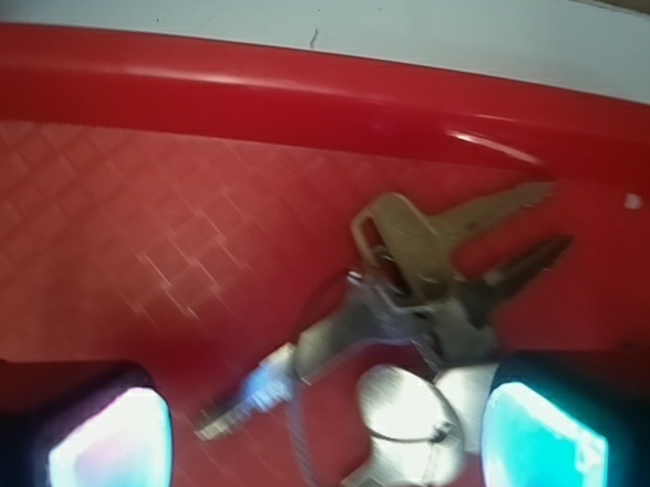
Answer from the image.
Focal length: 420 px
Question: What distance separates the spot at (182, 78) from the spot at (272, 445)? In cm, please. No need to be exact. Answer in JSON.
Answer: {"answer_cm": 9}

Question: What distance separates the spot at (517, 250) from the spot at (496, 358)? In cm, please. No need to be exact. Answer in JSON.
Answer: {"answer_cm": 3}

Question: What distance separates the spot at (562, 99) from the spot at (549, 240)? In cm, please. No need to be exact. Answer in JSON.
Answer: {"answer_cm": 4}

Question: what is distance of the spot at (517, 250) to the camera
In cm, please. No need to be exact. Answer in JSON.
Answer: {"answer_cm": 11}

Question: From where this photo was taken, how far away is the spot at (496, 358)? In cm, please. No need to be exact. Answer in JSON.
Answer: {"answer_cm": 10}

Question: Tell me the distance between the camera and the spot at (12, 259). In cm, please. No need to be exact. Answer in JSON.
Answer: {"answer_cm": 10}

Question: Quick one: depth of the spot at (562, 99)? In cm, please. No need to be exact. Answer in JSON.
Answer: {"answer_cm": 10}

Question: Which of the spot at (549, 240) and the spot at (182, 78) is the camera farther from? Answer in JSON.
Answer: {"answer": "spot at (549, 240)"}

